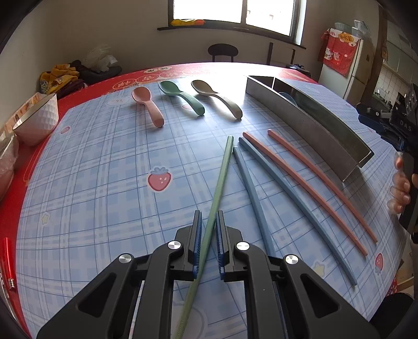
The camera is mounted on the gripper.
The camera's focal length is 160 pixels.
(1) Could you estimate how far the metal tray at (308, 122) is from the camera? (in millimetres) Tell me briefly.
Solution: The metal tray at (308, 122) has a depth from the camera of 192 millimetres.
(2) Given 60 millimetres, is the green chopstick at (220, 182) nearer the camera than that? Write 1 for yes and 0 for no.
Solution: 0
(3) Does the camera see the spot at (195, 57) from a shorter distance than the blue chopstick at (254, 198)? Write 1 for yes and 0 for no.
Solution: 0
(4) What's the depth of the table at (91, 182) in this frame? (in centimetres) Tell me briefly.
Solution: From where the picture was taken, the table at (91, 182) is about 15.0 centimetres away.
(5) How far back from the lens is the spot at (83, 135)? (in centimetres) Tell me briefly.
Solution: The depth of the spot at (83, 135) is 21.1 centimetres.
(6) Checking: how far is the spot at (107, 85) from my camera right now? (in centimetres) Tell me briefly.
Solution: Relative to the camera, the spot at (107, 85) sits at a depth of 38.3 centimetres.
